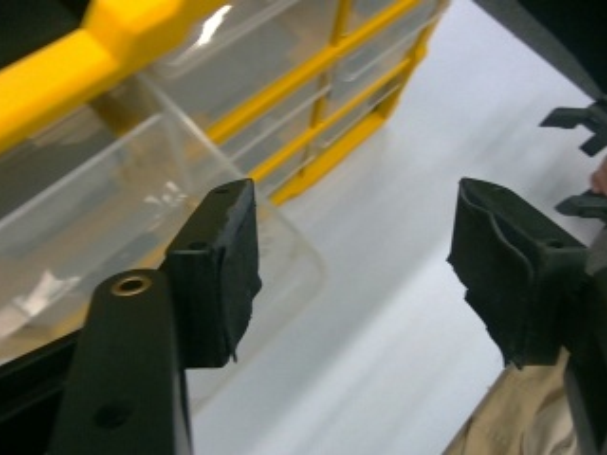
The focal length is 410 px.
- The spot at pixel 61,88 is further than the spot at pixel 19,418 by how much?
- 57 millimetres
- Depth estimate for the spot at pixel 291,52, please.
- 222 millimetres
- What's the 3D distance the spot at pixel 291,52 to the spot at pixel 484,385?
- 372 millimetres
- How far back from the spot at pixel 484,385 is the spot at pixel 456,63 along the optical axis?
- 124 millimetres
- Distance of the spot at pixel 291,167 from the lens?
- 368 millimetres
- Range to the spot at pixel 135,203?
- 181 millimetres
